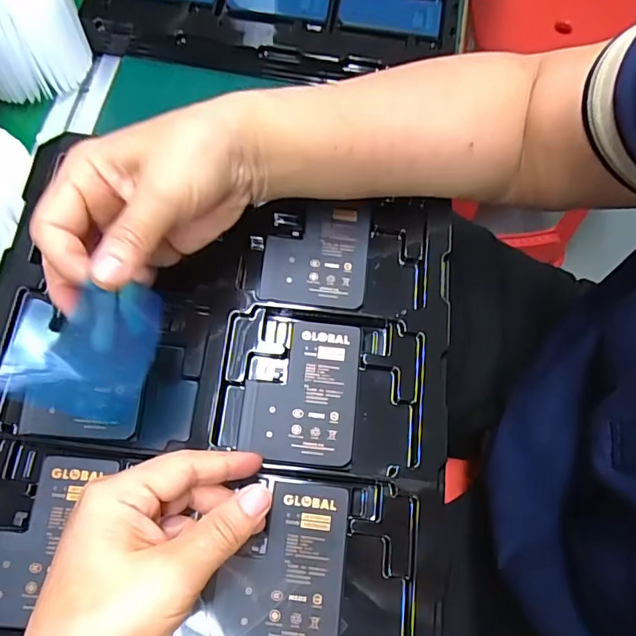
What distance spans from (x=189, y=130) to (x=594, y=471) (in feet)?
0.931

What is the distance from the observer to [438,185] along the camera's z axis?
0.340 m

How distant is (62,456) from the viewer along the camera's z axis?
0.886ft

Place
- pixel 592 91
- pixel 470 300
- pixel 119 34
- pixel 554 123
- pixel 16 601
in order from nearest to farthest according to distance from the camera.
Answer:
pixel 16 601, pixel 592 91, pixel 554 123, pixel 119 34, pixel 470 300

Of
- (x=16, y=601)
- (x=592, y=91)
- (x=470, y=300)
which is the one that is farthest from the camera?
(x=470, y=300)

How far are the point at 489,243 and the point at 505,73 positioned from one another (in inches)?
8.76

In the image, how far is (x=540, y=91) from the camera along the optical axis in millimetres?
332

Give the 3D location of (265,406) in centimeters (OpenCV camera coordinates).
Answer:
(-3.1, 5.4, 29.2)

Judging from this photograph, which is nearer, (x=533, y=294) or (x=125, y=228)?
(x=125, y=228)

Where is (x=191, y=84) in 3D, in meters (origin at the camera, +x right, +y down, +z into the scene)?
(-0.116, -0.206, 0.494)

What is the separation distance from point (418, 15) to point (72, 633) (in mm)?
529

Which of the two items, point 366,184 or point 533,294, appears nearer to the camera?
point 366,184

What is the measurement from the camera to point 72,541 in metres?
0.189

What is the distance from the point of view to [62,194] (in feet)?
0.815

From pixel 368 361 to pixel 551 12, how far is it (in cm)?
101.6

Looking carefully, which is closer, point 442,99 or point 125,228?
point 125,228

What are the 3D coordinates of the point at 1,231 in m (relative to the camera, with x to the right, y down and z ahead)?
(-0.219, -0.056, 0.354)

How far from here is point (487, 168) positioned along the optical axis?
1.117ft

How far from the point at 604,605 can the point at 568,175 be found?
25.3cm

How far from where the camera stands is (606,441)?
27.2cm

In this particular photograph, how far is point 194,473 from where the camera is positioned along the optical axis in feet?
0.757

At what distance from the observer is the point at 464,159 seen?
331 millimetres

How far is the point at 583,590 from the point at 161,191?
30.7cm
